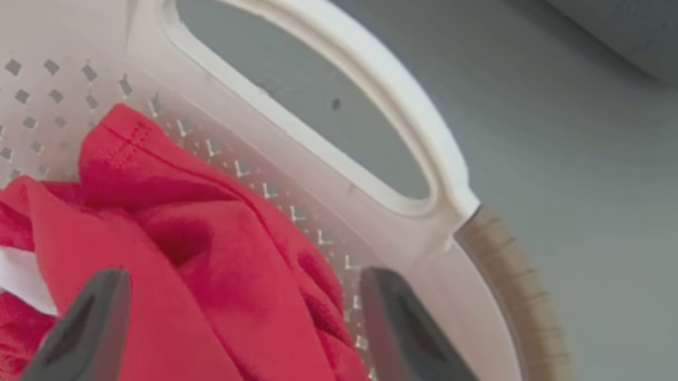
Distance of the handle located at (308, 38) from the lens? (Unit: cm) Close to 15cm.
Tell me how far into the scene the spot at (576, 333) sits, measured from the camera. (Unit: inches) Roughly 14in from the viewpoint.
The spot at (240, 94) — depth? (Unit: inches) 7in.
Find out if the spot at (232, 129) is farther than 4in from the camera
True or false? True
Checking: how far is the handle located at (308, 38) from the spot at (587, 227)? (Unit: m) Close to 0.29m.
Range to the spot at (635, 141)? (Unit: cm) Estimated at 43cm.
